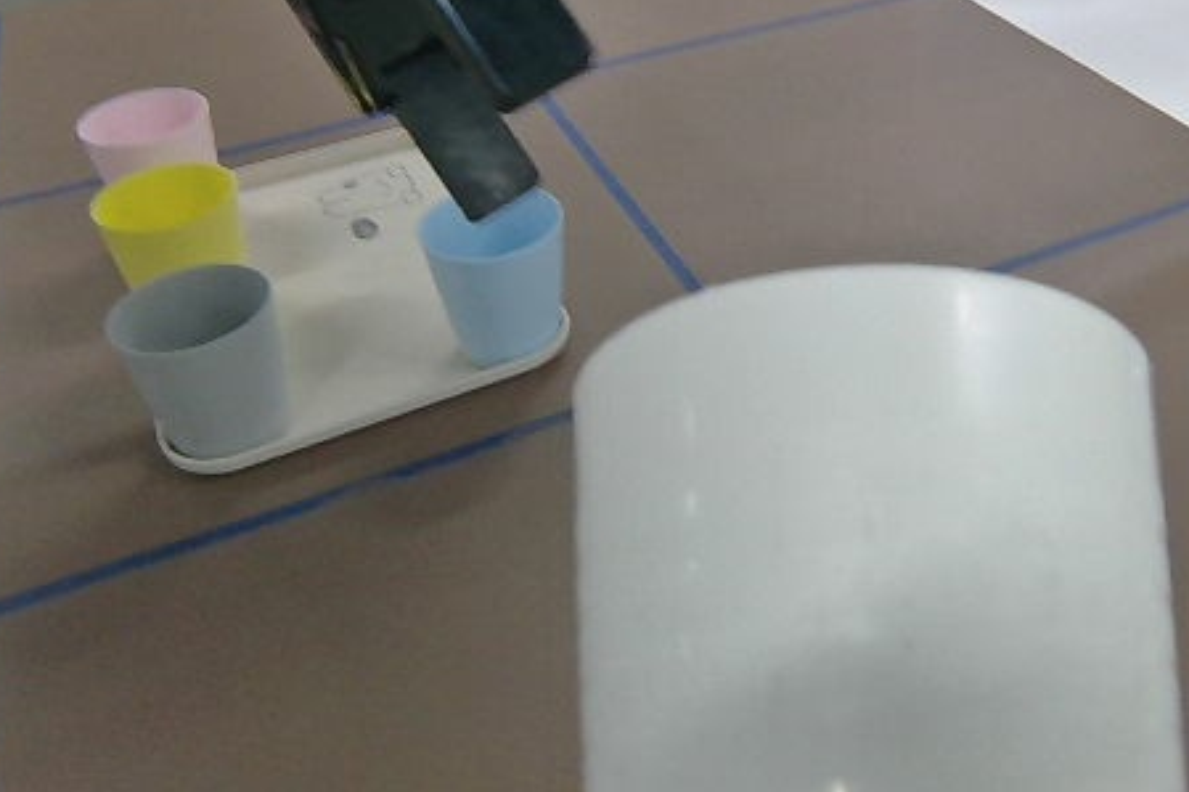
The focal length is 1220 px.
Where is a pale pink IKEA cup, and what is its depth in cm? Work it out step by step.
Location: (141, 128)
Opposite edges: (83, 143), (210, 119)
Apparent span = sqrt((210 - 83)^2 + (143 - 119)^2) = 129 px
Real span ≈ 8.0 cm
Depth = focal length * real span / apparent span = 1220 * 8.0 / 129 = 75.7 cm
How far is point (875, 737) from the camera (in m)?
0.115
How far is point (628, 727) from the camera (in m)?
0.127
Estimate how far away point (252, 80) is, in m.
1.015
